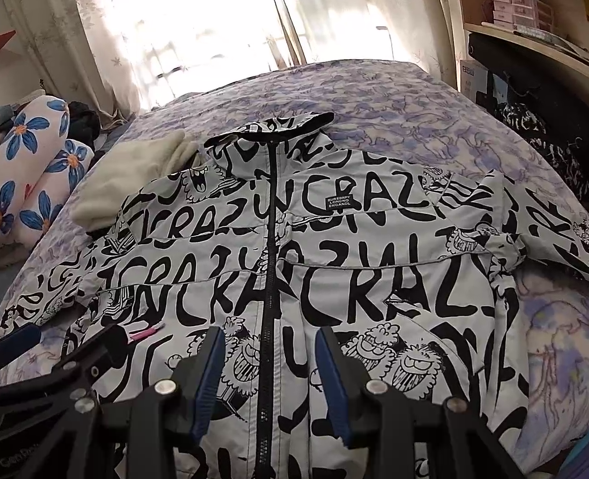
Can you tell how far the surface at [346, 143] is from the camera? A rough figure will do. Don't use digits. -> Fifty-eight centimetres
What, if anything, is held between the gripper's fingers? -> The gripper isn't holding anything between its fingers.
Work out which of the surface at [351, 392] and the black zipper at [271, 239] is closer to the camera. -> The surface at [351, 392]
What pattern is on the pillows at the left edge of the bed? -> Blue flowers with small orange dots
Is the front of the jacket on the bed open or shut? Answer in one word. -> Shut
How far away does the surface at [31, 246] sit from the point where this was shot? A rough figure will do. Don't use digits. -> Sixty-one centimetres
